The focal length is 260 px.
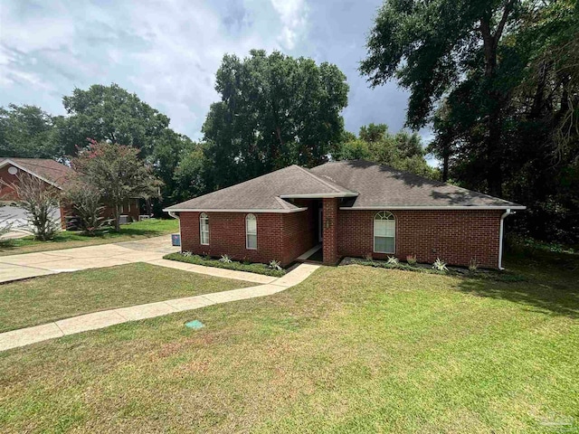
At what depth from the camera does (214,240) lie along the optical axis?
12125 mm

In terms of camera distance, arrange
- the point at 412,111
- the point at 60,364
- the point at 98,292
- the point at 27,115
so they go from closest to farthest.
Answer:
1. the point at 60,364
2. the point at 98,292
3. the point at 412,111
4. the point at 27,115

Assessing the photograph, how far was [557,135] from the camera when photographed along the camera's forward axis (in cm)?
1017

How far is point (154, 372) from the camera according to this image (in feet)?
12.5

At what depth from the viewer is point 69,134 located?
3744 cm

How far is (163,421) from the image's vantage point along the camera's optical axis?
2918 mm

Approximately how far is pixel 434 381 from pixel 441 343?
4.02 feet

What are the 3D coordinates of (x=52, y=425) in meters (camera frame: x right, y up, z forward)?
(-2.66, -2.34, 2.87)

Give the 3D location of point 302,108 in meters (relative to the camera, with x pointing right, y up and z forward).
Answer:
(1.44, 11.93, 28.05)

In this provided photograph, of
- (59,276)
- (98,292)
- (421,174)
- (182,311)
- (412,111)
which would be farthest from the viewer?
(421,174)

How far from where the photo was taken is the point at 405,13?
14.0 metres

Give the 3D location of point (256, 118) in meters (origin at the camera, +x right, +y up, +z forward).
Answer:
(-3.76, 11.18, 29.19)

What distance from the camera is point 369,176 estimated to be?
1384cm

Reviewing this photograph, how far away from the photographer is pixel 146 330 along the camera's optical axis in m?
5.19

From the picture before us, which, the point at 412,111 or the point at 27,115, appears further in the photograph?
the point at 27,115

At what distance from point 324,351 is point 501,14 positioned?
18.4 metres

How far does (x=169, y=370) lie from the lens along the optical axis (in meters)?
3.86

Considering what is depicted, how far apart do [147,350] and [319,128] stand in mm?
26611

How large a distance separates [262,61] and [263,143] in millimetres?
8793

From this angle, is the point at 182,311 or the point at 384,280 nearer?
the point at 182,311

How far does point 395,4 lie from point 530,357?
1714 cm

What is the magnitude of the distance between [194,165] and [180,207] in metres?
24.0

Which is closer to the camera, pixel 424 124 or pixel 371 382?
pixel 371 382
